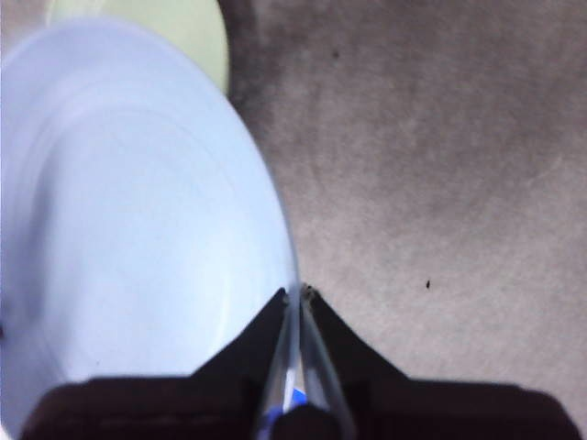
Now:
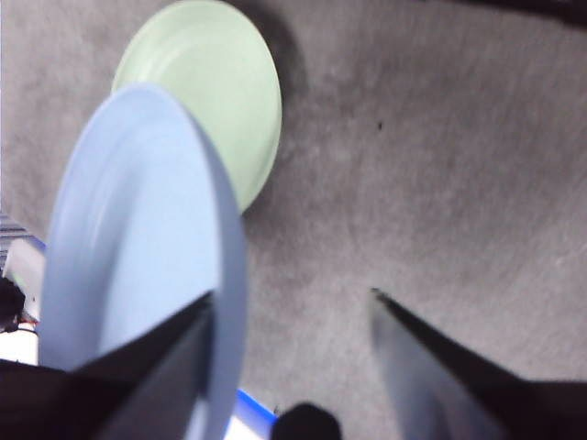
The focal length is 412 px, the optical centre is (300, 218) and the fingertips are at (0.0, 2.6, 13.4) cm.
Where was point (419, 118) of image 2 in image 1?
[376, 42]
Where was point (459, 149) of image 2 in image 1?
[420, 72]
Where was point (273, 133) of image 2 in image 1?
[222, 67]
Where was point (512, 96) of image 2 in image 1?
[472, 6]
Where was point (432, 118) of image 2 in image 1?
[390, 41]
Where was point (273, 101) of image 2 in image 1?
[217, 30]
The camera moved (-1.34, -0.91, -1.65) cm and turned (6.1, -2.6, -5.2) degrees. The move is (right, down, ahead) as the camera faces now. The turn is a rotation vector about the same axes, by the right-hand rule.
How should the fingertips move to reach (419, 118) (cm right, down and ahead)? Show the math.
In image 1: (376, 42)
Lens distortion: small
Without the rotation = (376, 42) rotated by (-6.1, 2.6, 5.2) degrees = (406, 98)
Disparity in y = 98 - 118 = -20 px
Pixels from centre = 98 - 218 = -120 px
Depth = (focal length * move down - pixels from centre * move ahead) / disparity = (412 * (-0.91) - (-120) * (-1.65)) / (-20) = (-374.92 - 198) / (-20) = -572.92 / (-20) = 28.6 cm
Right of the camera = (x - centre x) * depth / focal length = (419 - 300) * 28.6 / 412 = 8.3 cm
Down from the camera = (y - centre y) * depth / focal length = (118 - 218) * 28.6 / 412 = -6.9 cm
From the fingertips = (right, down, depth) - fingertips = (8.3, -6.9, 28.6) - (0.0, 2.6, 13.4) = (8.3, -9.5, 15.2) cm
Would closing now pinch that exact spot? no
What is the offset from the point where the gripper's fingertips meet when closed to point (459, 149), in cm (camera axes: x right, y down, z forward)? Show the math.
In image 1: (420, 72)
Lens distortion: small
Without the rotation = (420, 72) rotated by (-6.1, 2.6, 5.2) degrees = (447, 130)
Disparity in y = 130 - 149 = -19 px
Pixels from centre = 130 - 218 = -88 px
Depth = (focal length * move down - pixels from centre * move ahead) / disparity = (412 * (-0.91) - (-88) * (-1.65)) / (-19) = (-374.92 - 145.2) / (-19) = -520.12 / (-19) = 27.4 cm
Right of the camera ~ 10.4 cm
Down from the camera ~ -4.6 cm
From the fingertips = (right, down, depth) - fingertips = (10.4, -4.6, 27.4) - (0.0, 2.6, 13.4) = (10.4, -7.2, 14.0) cm
Would closing now pinch that exact spot? no
